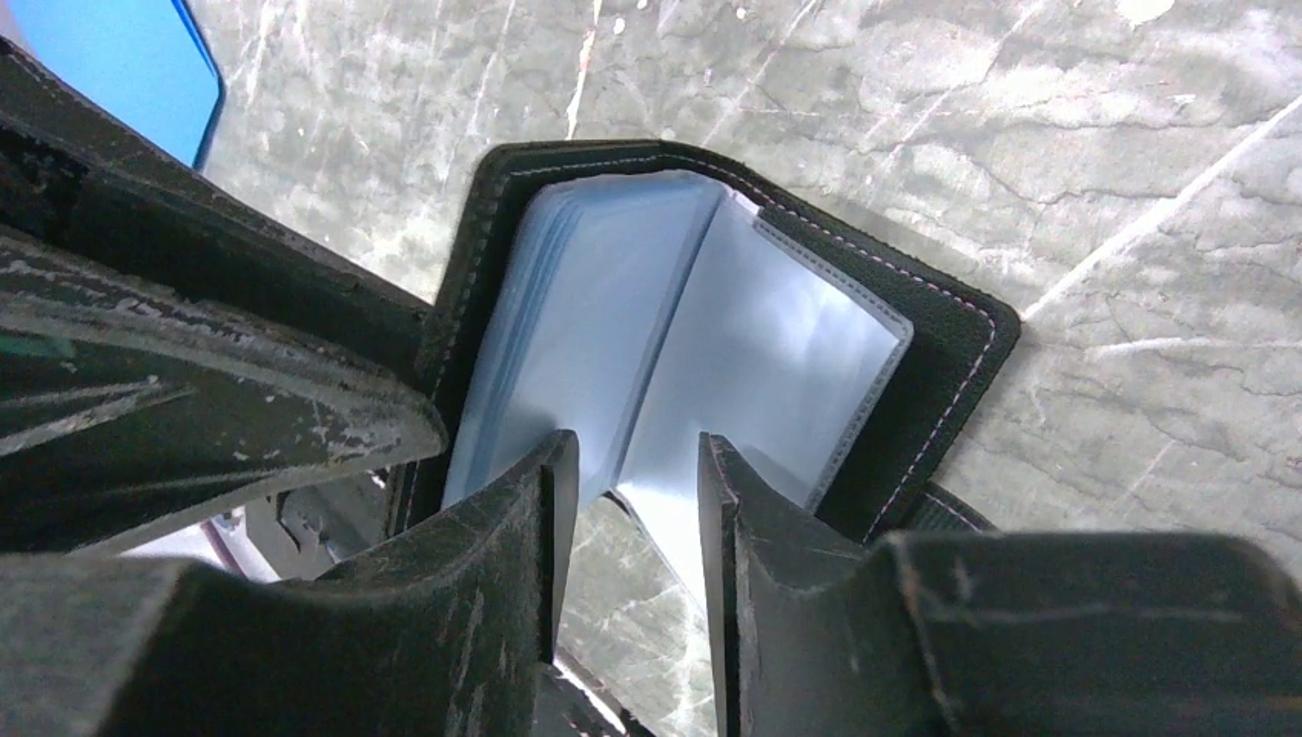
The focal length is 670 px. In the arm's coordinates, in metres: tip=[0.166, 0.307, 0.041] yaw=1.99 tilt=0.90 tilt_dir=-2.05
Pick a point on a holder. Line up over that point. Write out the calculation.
Holder: pixel (951, 330)
Where the gripper would land: (681, 431)
Error right in the picture ~ 0.057 m
Error up in the picture ~ 0.029 m
Picture right, in the arm's axes = (cos(yaw), sin(yaw)) = (cos(1.99), sin(1.99)) = (-0.407, 0.913)
Picture up, in the arm's axes = (-sin(yaw), cos(yaw)) = (-0.913, -0.407)
Move = error right * picture right + error up * picture up = 0.057 * (-0.407, 0.913) + 0.029 * (-0.913, -0.407) = (-0.050, 0.040) m
Goal = tip + move = (0.166, 0.307) + (-0.050, 0.040) = (0.116, 0.347) m
Distance to move = sqrt((-0.050)**2 + 0.040**2) = 0.064 m
Lined up already (within 0.02 m)? 0.064 >= 0.02, so no
